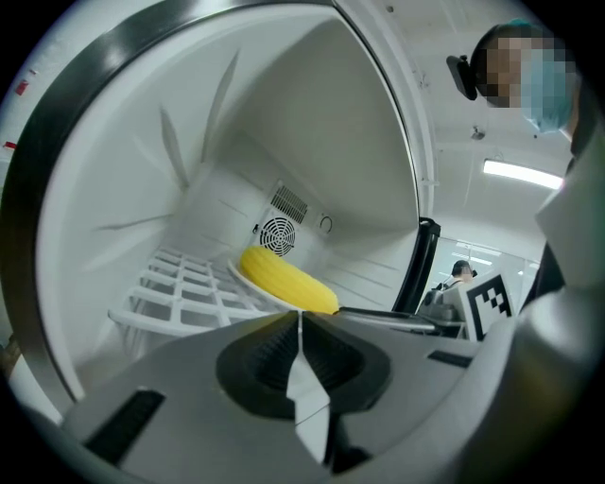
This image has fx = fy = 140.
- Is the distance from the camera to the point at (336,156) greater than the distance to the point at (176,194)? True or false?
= true
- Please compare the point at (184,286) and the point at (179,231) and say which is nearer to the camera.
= point at (184,286)
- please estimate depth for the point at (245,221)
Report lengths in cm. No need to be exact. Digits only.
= 24
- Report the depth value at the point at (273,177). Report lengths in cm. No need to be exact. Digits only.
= 25
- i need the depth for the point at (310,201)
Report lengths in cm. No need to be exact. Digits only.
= 32
